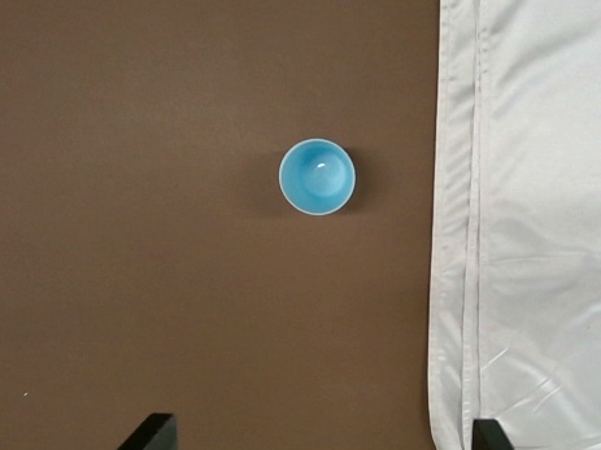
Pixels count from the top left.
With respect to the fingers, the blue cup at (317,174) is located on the left.
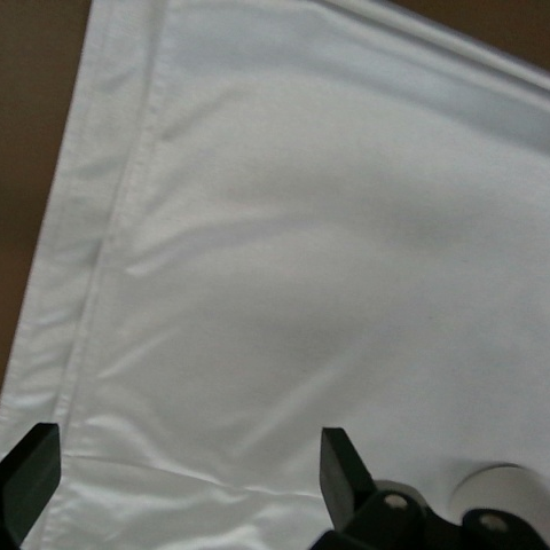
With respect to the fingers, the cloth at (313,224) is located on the right.
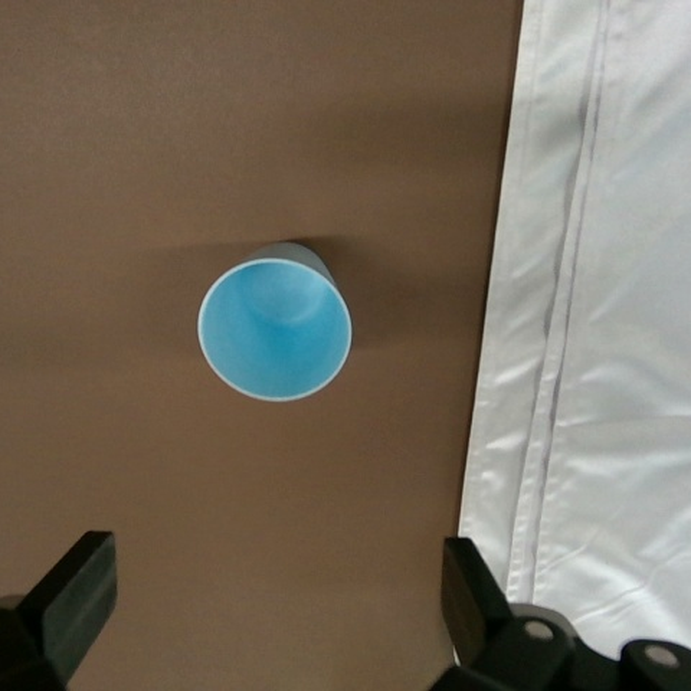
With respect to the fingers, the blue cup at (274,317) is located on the left.
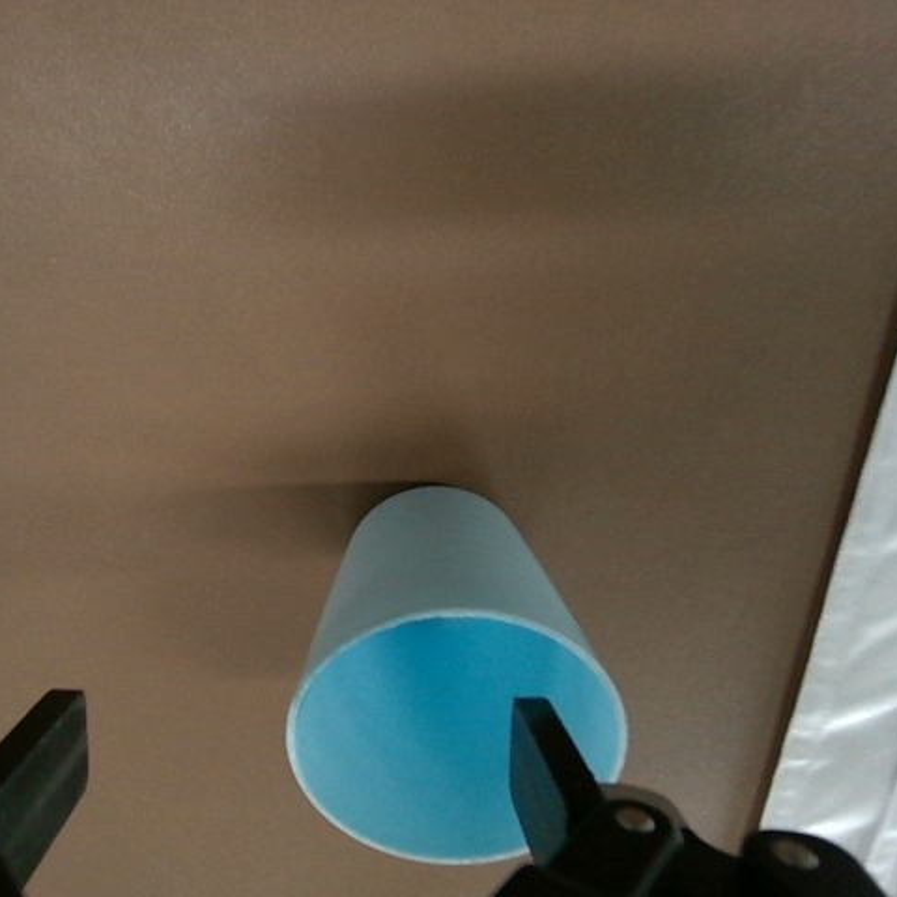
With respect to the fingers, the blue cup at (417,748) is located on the right.
